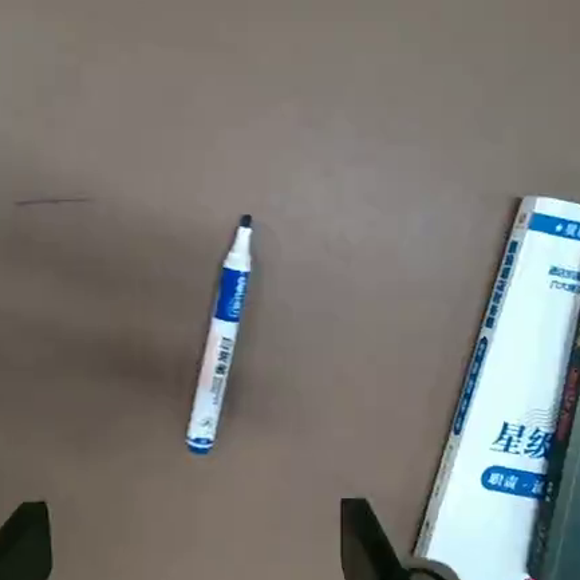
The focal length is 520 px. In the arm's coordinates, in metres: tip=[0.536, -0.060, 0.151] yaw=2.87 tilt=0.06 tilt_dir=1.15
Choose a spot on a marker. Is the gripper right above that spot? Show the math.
Marker: at (221, 335)
Spot straight below the gripper: (215, 380)
Offset right in the image ~ 0.004 m
Offset up in the image ~ 0.025 m
Image right, in the arm's axes = (cos(yaw), sin(yaw)) = (cos(2.87), sin(2.87)) = (-0.963, 0.268)
Image up, in the arm's axes = (-sin(yaw), cos(yaw)) = (-0.268, -0.963)
Move = offset right * image right + offset up * image up = 0.004 * (-0.963, 0.268) + 0.025 * (-0.268, -0.963) = (-0.011, -0.023) m
Target = tip + move = (0.536, -0.060) + (-0.011, -0.023) = (0.525, -0.083) m
Length of the move = sqrt((-0.011)**2 + (-0.023)**2) = 0.025 m
Lined up (within 0.02 m)? 0.025 >= 0.02, so no
